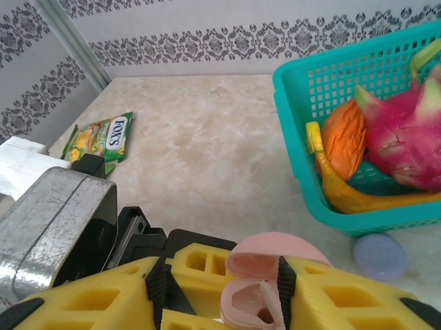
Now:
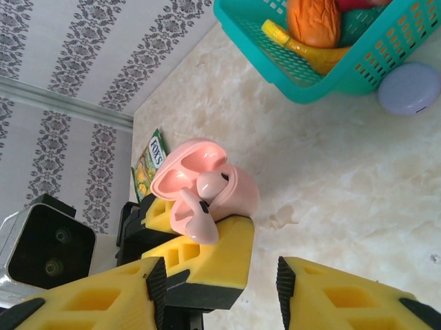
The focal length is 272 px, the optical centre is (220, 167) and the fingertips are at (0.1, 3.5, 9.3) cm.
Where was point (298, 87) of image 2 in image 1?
[321, 203]
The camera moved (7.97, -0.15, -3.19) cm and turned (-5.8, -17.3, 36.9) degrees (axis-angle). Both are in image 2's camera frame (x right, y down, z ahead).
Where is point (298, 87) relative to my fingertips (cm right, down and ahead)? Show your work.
Match in image 1: (321, 203)
Lens distortion: small
Without the rotation = (321, 203) rotated by (5.8, 17.3, -36.9) degrees = (417, 71)
Parallax in x = 417 - 298 = 119 px
Pixels from centre = 417 - 220 = 197 px
Depth = (focal length × move right - pixels from centre × move ahead) / parallax = (272 × 7.97 - 197 × (-3.19)) / 119 = (2167.84 - (-628.43)) / 119 = 2796.27 / 119 = 23.5 cm
Right of the camera = (x - centre x) × depth / focal length = (298 - 220) × 23.5 / 272 = 6.7 cm
Down from the camera = (y - centre y) × depth / focal length = (87 - 167) × 23.5 / 272 = -6.9 cm
Offset = (right, down, depth) - fingertips = (6.7, -6.9, 23.5) - (0.1, 3.5, 9.3) = (6.6, -10.4, 14.2) cm
Between the fingers? no
